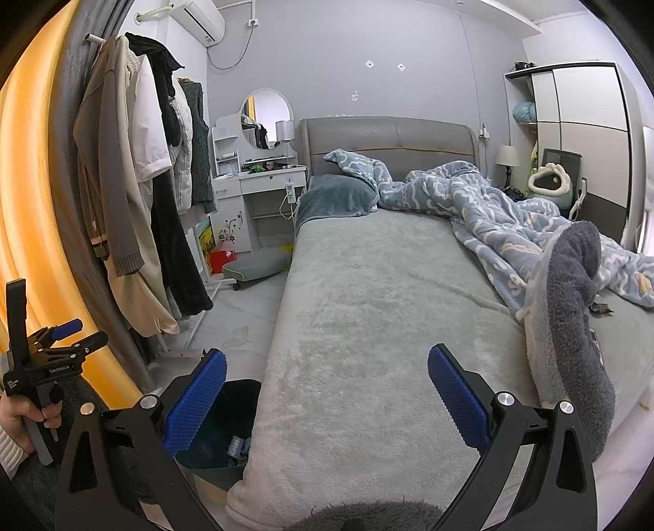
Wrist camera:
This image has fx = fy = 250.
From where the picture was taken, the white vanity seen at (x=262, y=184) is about 1.70 metres away.
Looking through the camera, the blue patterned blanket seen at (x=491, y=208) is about 0.72 metres away.
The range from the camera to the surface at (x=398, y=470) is 0.19 metres.
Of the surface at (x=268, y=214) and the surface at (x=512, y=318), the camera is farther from the surface at (x=268, y=214).
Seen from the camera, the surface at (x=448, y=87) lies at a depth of 1.65 metres.
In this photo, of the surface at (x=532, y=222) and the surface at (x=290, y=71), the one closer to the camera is the surface at (x=532, y=222).
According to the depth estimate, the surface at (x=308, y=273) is 0.65 metres from the camera.
